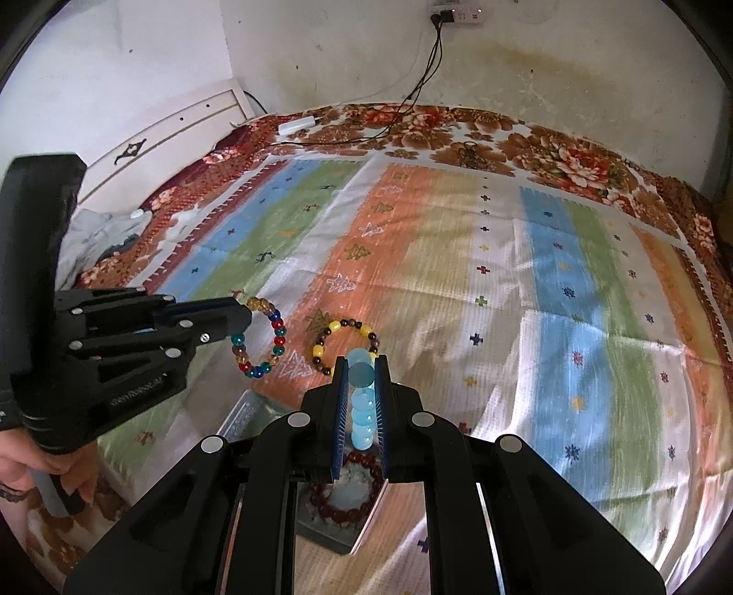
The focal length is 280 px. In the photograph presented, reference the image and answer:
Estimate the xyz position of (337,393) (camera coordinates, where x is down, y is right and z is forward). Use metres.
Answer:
(0.032, -0.009, 0.092)

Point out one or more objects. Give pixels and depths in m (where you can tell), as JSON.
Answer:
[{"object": "dark red bead bracelet", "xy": [344, 504]}, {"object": "pale blue bead bracelet", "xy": [362, 408]}, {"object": "white headboard", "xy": [174, 128], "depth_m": 0.740}]

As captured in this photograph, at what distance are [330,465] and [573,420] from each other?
301 mm

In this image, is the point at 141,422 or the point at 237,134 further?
the point at 237,134

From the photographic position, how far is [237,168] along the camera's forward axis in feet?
2.424

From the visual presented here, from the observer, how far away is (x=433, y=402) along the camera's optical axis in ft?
0.878

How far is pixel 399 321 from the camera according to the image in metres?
0.340

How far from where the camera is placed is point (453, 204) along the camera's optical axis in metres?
0.504

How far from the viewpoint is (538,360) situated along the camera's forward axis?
27.7 cm

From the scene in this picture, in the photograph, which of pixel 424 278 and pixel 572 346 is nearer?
pixel 572 346

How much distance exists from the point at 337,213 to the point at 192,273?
0.291 metres

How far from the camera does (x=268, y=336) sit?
0.334 m

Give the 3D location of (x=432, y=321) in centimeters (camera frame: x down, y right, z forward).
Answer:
(2.7, 8.1, 33.3)

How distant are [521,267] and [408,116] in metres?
0.719

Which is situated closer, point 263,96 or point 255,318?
point 255,318

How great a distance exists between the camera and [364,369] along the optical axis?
0.120 m

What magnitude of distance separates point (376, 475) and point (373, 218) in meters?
0.410

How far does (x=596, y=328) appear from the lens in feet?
0.947
